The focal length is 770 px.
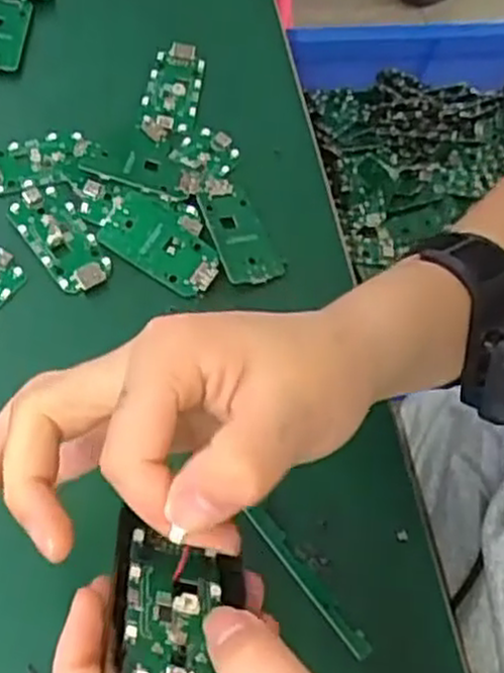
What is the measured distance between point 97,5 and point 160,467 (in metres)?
0.36

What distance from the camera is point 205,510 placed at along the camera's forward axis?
0.23m

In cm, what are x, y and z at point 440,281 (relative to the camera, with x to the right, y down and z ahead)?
(7.7, -2.3, 32.7)

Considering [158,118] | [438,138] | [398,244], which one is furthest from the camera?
[438,138]

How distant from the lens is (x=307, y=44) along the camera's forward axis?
0.86 metres

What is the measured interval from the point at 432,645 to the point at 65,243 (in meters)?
0.25

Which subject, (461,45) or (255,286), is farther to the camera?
(461,45)

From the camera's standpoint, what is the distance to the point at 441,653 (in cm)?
34.0

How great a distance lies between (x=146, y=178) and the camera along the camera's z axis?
1.328 ft

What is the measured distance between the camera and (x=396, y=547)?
1.155 feet

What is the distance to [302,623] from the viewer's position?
0.34m

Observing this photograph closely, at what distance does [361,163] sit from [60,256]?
1.759ft

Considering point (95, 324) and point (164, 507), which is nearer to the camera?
point (164, 507)

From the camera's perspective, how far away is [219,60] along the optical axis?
1.605 feet

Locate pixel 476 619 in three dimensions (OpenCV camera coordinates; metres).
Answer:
(0.102, 0.131, 0.370)

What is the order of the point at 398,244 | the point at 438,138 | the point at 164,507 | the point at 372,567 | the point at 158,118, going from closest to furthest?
1. the point at 164,507
2. the point at 372,567
3. the point at 158,118
4. the point at 398,244
5. the point at 438,138

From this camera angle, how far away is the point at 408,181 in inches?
34.16

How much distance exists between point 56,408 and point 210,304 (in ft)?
0.52

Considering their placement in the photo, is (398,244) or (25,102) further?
(398,244)

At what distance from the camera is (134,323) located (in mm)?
380

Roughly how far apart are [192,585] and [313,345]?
0.283ft

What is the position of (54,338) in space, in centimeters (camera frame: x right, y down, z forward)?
(-9.6, 0.1, 36.6)

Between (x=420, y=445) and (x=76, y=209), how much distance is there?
0.24 m
